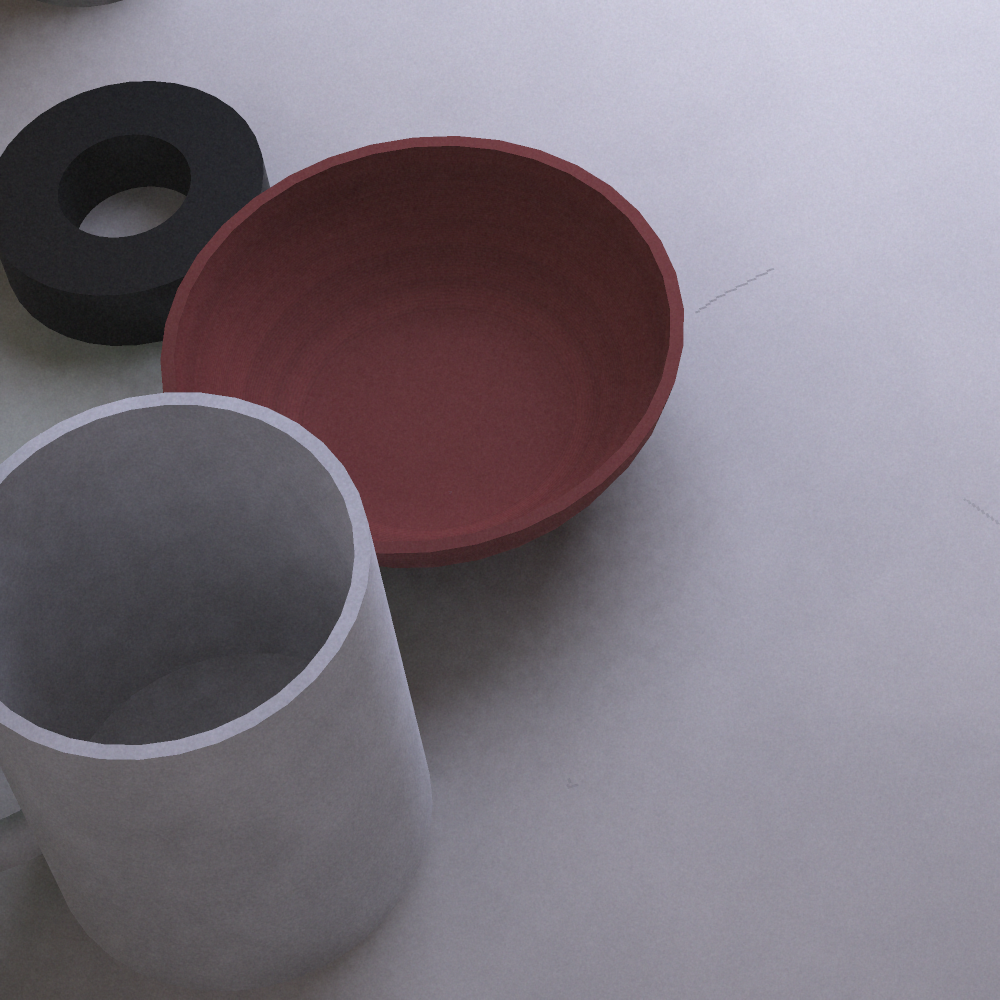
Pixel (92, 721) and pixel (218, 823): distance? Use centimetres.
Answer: 9.3 cm
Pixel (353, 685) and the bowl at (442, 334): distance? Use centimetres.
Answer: 15.9 cm
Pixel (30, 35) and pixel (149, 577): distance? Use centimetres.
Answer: 20.7 cm
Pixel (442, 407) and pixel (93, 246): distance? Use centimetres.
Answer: 9.2 cm
